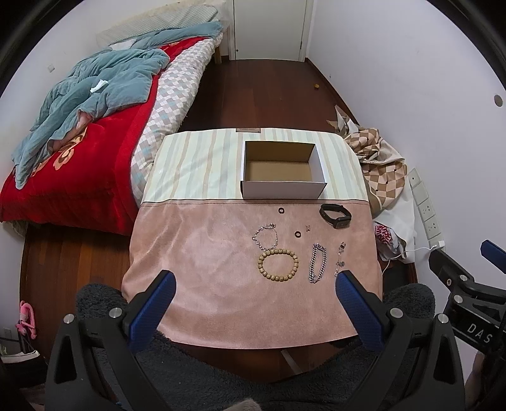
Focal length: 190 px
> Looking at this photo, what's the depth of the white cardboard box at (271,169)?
47.2 cm.
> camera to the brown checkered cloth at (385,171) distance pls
75.7 cm.
